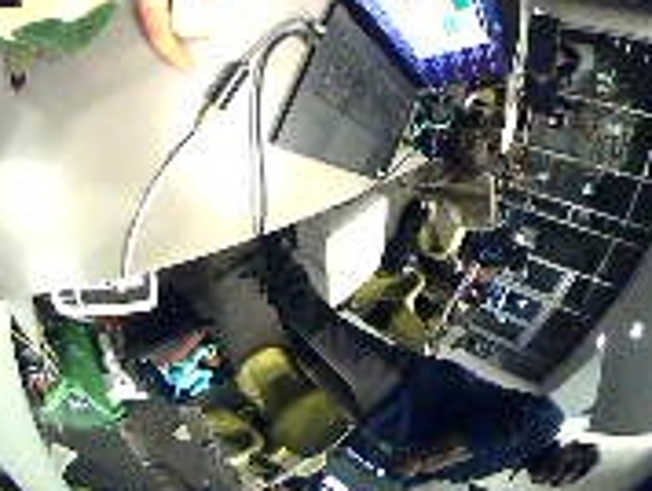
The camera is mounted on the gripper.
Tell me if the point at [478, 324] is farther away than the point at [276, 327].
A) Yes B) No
A) Yes
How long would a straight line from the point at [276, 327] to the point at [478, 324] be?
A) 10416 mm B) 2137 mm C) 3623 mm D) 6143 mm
C) 3623 mm
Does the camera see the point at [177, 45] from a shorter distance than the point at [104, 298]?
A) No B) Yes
B) Yes
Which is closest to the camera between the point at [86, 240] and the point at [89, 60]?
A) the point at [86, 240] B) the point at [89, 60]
B) the point at [89, 60]
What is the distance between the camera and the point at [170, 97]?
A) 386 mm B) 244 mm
B) 244 mm
